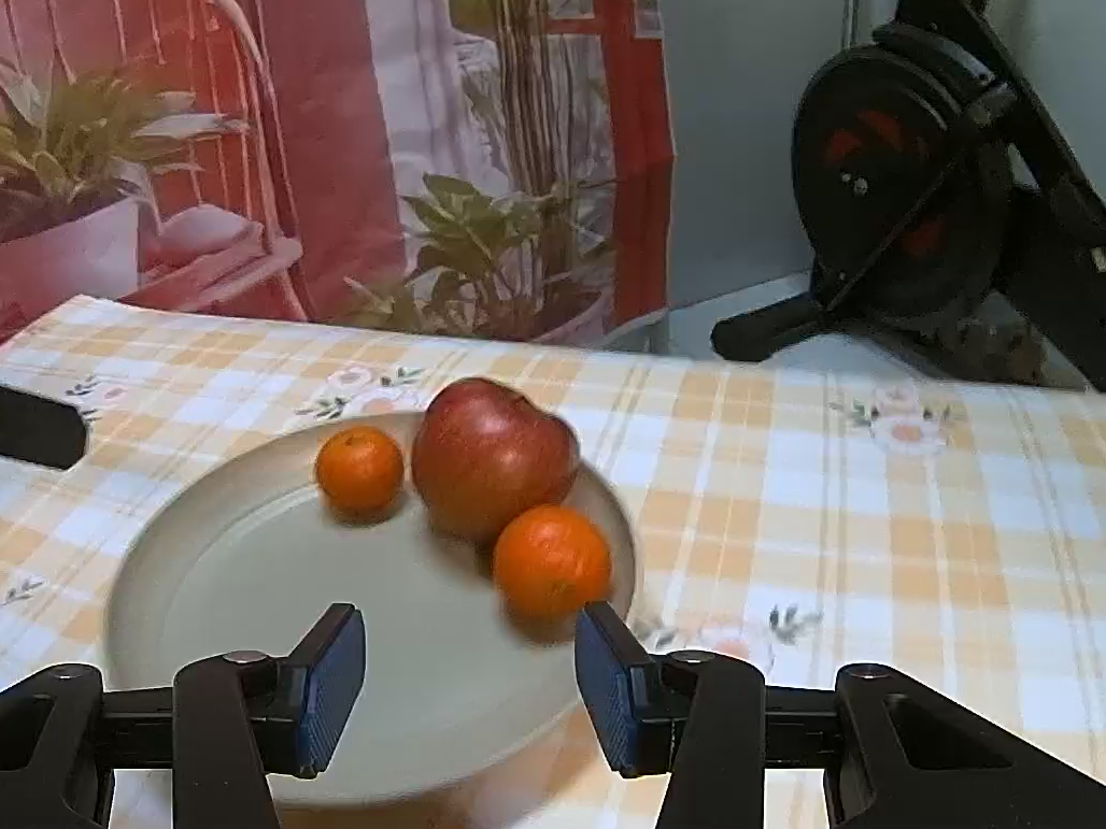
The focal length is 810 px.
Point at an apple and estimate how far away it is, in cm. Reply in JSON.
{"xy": [492, 454], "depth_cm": 28.3}
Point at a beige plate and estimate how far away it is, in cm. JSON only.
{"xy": [246, 556], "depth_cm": 32.4}
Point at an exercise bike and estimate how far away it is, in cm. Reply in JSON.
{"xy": [916, 212], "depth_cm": 107.5}
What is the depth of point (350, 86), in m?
0.719
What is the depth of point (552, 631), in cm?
27.5
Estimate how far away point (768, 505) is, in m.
0.320
